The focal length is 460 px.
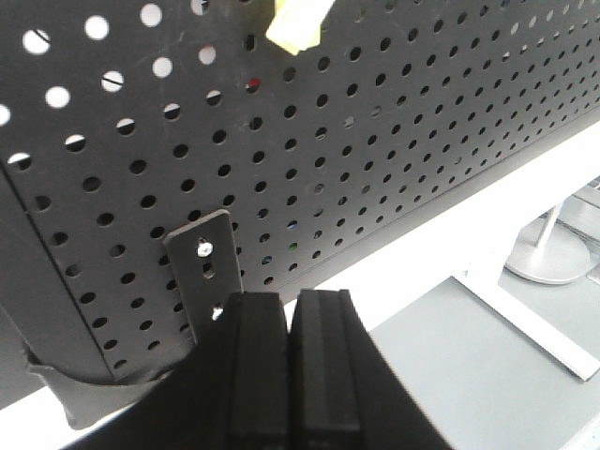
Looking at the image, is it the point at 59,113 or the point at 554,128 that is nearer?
the point at 59,113

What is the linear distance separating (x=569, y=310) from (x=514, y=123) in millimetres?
1203

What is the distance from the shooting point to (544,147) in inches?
13.91

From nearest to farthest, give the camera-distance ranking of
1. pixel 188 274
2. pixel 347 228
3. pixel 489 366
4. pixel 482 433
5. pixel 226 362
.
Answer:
pixel 226 362, pixel 188 274, pixel 347 228, pixel 482 433, pixel 489 366

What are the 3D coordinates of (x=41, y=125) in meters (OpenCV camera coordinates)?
(-0.074, -0.024, 0.139)

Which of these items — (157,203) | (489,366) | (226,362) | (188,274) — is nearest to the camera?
(226,362)

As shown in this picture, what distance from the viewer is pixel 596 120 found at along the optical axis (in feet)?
1.265

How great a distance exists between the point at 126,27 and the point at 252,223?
101 millimetres

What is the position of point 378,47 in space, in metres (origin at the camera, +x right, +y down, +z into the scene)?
(0.039, -0.069, 0.201)

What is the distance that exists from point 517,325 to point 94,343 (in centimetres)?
126.6

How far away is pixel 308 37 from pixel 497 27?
138 mm

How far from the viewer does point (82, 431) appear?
0.223m

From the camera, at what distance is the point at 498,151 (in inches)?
12.35

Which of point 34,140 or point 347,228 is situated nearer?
point 34,140

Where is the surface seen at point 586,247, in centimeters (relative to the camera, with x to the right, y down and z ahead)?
(90.7, 13.0, 141.9)

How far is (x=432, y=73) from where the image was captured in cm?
23.0

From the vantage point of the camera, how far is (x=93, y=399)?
212 millimetres

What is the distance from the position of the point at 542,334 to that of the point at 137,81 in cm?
131.2

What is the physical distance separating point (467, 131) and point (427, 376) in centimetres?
101.0

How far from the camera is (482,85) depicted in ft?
0.852

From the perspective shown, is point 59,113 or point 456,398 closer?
point 59,113

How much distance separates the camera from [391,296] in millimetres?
283

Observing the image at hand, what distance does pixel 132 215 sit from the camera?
173 millimetres
